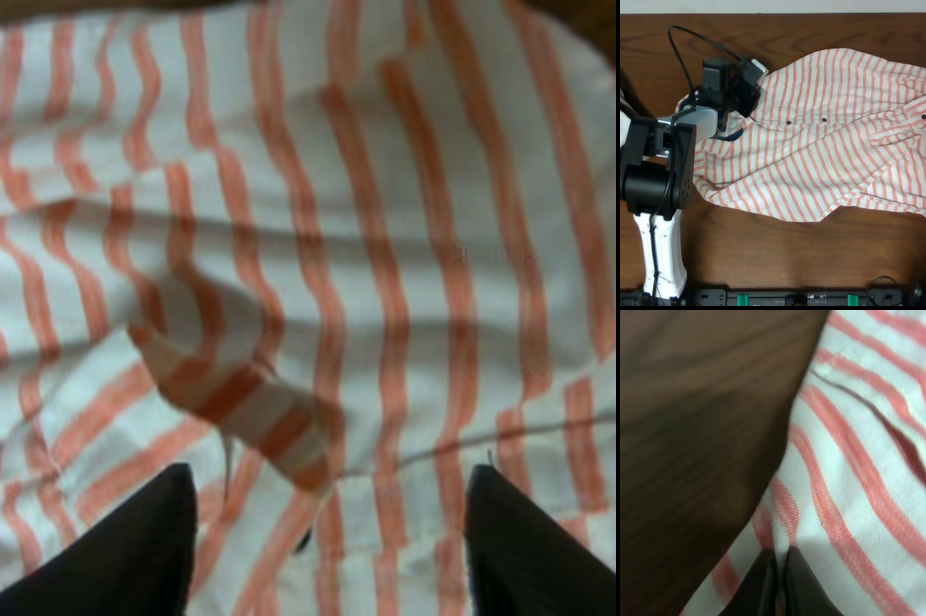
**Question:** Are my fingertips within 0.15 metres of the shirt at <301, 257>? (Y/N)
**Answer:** Y

